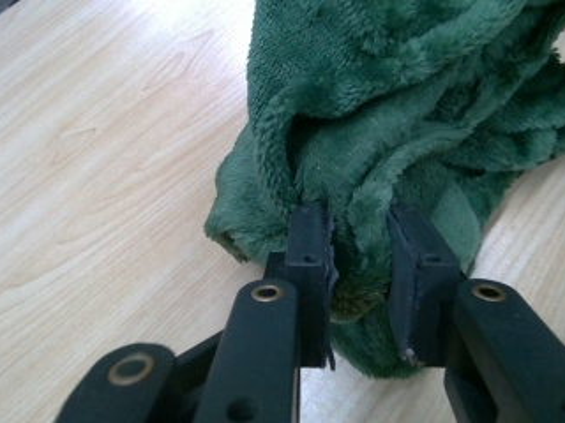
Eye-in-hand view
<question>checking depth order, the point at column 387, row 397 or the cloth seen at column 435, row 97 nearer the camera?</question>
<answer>It's the cloth seen at column 435, row 97.</answer>
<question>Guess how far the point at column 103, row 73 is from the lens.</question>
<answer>It's about 26.4 cm away.</answer>
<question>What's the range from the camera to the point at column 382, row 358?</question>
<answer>The camera is 10.7 cm from the point at column 382, row 358.</answer>
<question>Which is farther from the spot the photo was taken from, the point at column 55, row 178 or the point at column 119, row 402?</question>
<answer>The point at column 55, row 178 is more distant.</answer>
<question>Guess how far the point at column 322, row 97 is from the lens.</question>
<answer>The camera is 9.9 cm from the point at column 322, row 97.</answer>
